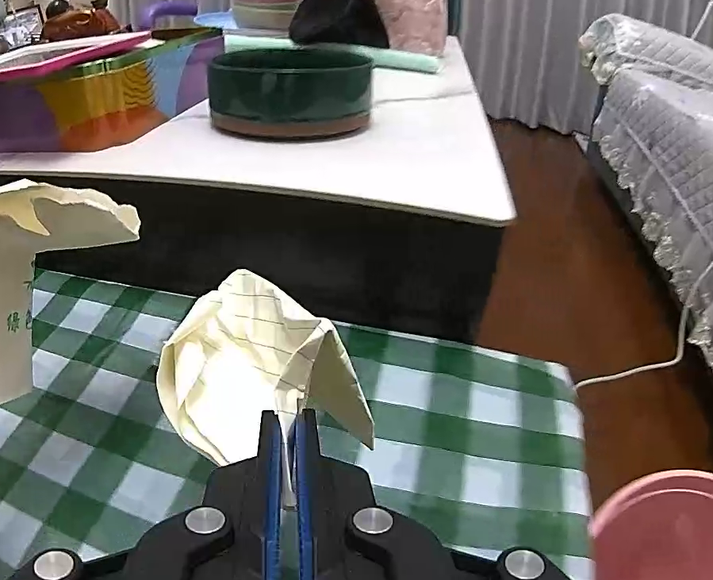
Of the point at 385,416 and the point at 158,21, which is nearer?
the point at 385,416

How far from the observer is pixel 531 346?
2.758 ft

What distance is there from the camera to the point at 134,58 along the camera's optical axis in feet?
1.104

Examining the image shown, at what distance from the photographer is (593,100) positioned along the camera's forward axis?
1858 mm

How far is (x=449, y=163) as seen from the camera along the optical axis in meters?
0.350

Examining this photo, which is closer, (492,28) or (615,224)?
(615,224)

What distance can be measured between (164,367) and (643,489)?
0.327 m

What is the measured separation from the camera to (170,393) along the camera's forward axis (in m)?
0.136

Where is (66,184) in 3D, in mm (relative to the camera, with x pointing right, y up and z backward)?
(-218, 84, -318)

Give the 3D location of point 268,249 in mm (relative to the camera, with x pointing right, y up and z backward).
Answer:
(-59, 27, -322)

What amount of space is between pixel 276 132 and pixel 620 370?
75.9 centimetres

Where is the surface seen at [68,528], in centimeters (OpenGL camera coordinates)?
(-14.4, -12.3, -19.5)

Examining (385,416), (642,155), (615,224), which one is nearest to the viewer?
(385,416)

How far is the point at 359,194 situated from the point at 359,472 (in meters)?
0.220

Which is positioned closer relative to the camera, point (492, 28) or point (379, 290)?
point (379, 290)

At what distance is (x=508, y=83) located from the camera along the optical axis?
1921 millimetres

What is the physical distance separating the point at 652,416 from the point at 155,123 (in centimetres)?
84.3

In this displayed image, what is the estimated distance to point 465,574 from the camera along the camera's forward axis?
0.073m

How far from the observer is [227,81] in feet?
1.136

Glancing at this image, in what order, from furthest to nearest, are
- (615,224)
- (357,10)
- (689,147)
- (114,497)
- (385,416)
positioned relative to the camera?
(615,224) > (689,147) > (357,10) > (385,416) > (114,497)

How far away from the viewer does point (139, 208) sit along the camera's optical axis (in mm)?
319

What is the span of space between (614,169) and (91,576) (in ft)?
4.945

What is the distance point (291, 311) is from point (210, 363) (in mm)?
30
